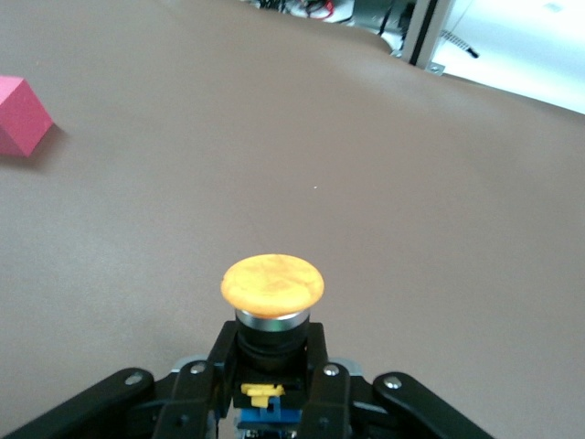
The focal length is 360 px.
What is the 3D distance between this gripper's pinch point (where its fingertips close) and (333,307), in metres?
0.15

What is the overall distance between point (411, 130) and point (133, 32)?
436 mm

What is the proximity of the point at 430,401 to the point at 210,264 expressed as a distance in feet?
0.82

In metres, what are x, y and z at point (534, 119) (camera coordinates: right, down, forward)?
(0.306, -0.133, 0.449)

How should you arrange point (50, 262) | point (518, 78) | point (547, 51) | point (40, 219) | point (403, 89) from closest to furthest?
point (50, 262), point (40, 219), point (403, 89), point (518, 78), point (547, 51)

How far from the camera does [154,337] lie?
0.28 m

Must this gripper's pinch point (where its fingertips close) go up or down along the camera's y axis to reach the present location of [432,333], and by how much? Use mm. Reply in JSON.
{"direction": "down", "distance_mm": 30}

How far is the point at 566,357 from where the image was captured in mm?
288

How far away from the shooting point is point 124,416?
101 millimetres

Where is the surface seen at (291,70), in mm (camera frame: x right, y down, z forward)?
(-6, -212, 490)

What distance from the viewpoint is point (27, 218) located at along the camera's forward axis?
0.34 metres

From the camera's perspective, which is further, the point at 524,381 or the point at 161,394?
the point at 524,381

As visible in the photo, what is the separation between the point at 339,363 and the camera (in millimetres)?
123

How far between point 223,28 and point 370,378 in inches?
20.81

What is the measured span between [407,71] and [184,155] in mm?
330

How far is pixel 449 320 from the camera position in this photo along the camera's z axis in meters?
0.30

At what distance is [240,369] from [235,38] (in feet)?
1.71

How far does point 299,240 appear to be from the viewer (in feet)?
1.12

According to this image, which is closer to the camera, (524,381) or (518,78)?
(524,381)

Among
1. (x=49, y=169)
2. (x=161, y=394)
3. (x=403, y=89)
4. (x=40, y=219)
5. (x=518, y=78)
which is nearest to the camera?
(x=161, y=394)

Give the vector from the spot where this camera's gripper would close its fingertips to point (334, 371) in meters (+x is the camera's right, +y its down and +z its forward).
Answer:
(0.023, -0.013, -0.047)

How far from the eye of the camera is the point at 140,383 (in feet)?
0.35

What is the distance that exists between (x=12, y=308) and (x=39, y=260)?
0.05 meters

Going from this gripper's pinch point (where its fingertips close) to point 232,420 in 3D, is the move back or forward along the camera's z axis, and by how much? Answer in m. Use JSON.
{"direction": "forward", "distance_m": 0.091}

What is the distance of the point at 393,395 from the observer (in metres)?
0.10

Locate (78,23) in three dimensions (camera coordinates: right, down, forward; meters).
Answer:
(-0.333, -0.307, 0.538)

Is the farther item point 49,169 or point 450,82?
point 450,82
